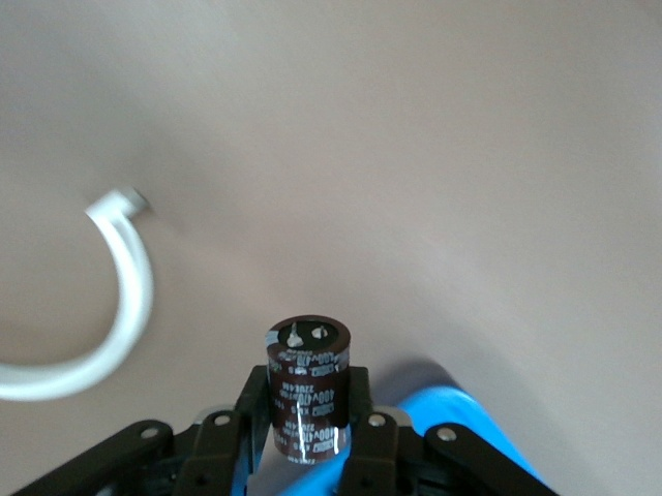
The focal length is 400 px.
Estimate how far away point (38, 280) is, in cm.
28.1
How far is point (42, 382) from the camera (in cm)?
28.0
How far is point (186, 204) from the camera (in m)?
0.280
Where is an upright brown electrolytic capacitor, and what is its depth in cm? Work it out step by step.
Location: (307, 386)
Opposite edges: (308, 315), (308, 464)
Apparent size = 464 - 315 = 149 px
Real size: about 5.3 cm
Distance = focal length * real size / apparent size = 400 * 5.3 / 149 = 14.2 cm
